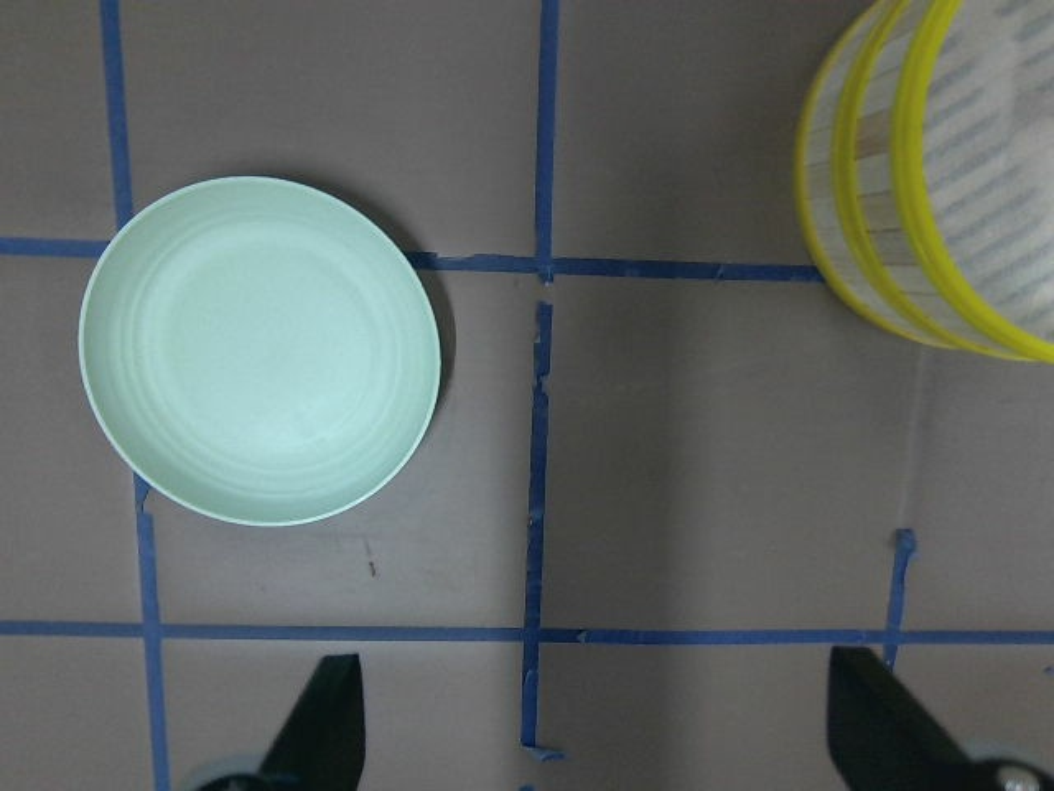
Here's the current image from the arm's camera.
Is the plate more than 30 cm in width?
No.
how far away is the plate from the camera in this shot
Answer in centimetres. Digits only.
45.0
